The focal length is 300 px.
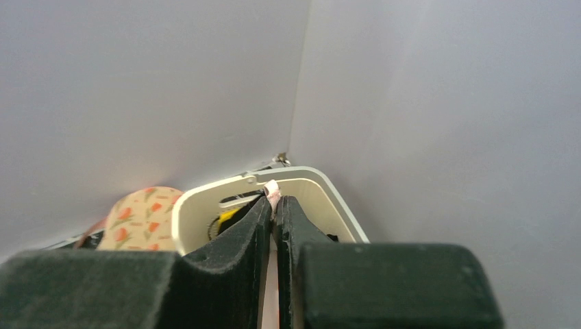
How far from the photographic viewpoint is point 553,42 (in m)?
0.263

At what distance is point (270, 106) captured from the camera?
68.1 centimetres

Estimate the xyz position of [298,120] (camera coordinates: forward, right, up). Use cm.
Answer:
(71.7, 1.8, 11.2)

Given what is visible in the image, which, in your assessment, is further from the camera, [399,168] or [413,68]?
[399,168]

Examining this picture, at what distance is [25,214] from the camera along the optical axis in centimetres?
53.9

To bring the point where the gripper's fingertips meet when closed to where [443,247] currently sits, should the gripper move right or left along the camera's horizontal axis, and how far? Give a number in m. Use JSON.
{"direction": "right", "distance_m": 0.026}

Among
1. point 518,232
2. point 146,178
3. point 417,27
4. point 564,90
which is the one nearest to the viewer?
point 564,90

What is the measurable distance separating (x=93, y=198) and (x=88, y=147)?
0.128 metres

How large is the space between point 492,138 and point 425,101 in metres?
0.095

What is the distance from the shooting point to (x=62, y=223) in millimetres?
593

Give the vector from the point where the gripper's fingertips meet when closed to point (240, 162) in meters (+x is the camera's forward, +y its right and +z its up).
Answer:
(0.613, -0.122, 0.031)

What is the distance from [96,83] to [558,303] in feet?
2.221

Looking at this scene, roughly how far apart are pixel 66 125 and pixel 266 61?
0.366 meters

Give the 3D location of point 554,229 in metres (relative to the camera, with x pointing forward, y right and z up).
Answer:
(0.307, 0.275, -0.064)

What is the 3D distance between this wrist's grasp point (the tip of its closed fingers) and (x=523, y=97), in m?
0.295

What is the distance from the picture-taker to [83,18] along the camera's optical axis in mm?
399

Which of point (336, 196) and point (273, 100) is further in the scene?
point (273, 100)

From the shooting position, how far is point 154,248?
57.0 cm

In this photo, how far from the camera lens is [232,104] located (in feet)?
2.046

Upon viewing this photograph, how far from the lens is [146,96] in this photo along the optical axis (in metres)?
0.518

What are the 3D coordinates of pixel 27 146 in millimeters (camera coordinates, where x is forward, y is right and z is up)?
(467, -420, 34)

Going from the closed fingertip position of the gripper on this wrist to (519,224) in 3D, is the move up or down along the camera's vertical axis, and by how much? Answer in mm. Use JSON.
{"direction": "down", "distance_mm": 48}

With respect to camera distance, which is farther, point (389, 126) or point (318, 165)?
point (318, 165)

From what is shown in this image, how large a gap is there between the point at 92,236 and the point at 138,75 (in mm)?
356

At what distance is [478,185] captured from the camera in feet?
1.196

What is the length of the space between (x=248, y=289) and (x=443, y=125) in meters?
0.376

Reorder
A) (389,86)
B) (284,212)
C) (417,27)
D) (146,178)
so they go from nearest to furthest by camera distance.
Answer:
(284,212), (417,27), (389,86), (146,178)
